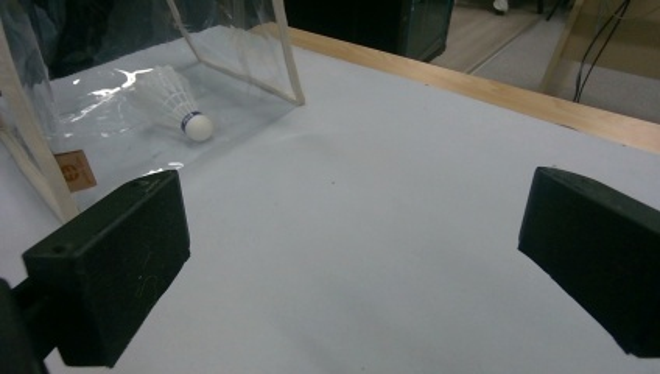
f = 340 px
Camera-wise, the surface at [279, 290] or the surface at [567, 137], which is closer?
=> surface at [279, 290]
Which object has the greater depth, the surface at [182, 59] or the surface at [282, 192]?
=> surface at [182, 59]
how far away is the surface at [114, 292] from the camera in this shot
Answer in centimetres. Just the number.
=> 6.2
Is the surface at [511, 122] less than 50 cm out from the lens?
=> yes
what depth is the surface at [503, 148] at
Answer in centimetres. Just the number.
=> 31.1
